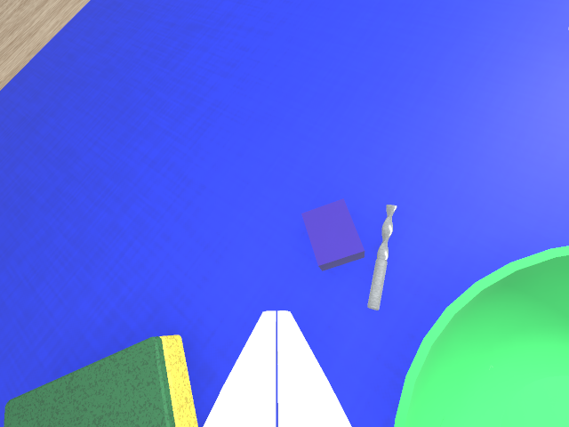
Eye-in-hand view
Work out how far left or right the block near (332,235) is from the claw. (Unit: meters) right by 0.031 meters
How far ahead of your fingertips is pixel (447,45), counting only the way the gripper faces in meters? approx. 0.087 meters
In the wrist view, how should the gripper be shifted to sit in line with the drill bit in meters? right by 0.057 meters / up by 0.027 meters
